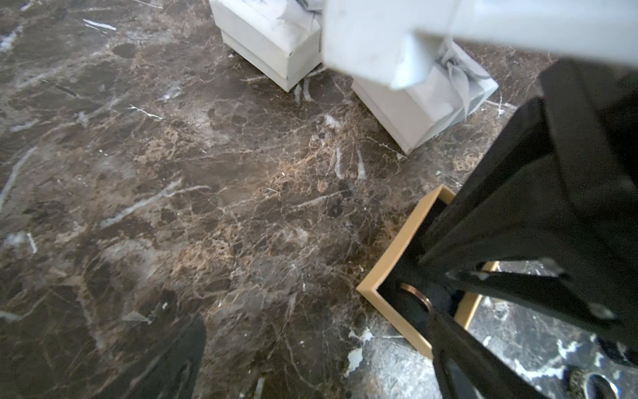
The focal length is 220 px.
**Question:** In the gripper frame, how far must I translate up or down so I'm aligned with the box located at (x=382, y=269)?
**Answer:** About 4 mm up.

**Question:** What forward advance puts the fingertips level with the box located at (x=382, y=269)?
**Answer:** Roughly 26 mm ahead of the tips.

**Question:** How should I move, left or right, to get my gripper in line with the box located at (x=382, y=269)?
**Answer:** Easy: right.

